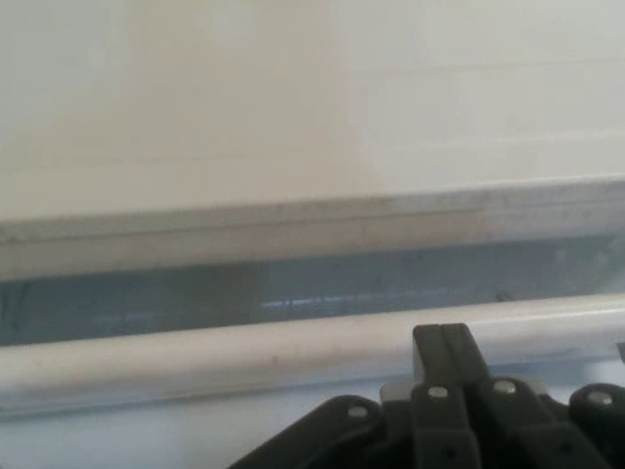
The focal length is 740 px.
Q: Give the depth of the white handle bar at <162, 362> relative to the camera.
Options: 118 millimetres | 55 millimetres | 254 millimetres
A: 254 millimetres
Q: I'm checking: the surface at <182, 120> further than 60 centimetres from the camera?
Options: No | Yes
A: No
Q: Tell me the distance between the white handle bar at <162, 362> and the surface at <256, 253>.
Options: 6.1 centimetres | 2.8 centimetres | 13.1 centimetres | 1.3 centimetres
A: 6.1 centimetres
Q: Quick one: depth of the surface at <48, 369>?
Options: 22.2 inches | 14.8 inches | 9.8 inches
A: 9.8 inches
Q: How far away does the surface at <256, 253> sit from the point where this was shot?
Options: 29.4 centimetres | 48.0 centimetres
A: 29.4 centimetres
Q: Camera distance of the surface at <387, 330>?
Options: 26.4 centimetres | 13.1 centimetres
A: 26.4 centimetres
